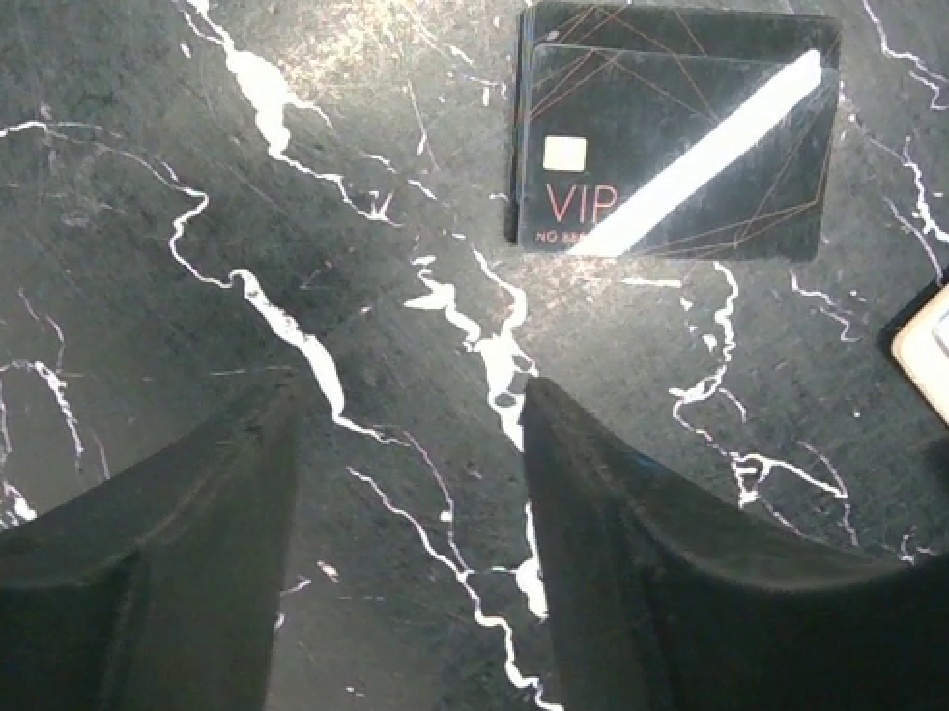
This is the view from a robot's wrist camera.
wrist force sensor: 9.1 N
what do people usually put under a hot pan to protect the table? a trivet
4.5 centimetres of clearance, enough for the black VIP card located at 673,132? no
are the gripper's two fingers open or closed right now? open, with a gap between them
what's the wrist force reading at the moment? 9.1 N
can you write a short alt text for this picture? gripper over a dark marbled surface with a black card
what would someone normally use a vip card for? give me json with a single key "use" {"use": "showing membership to get special access or perks"}
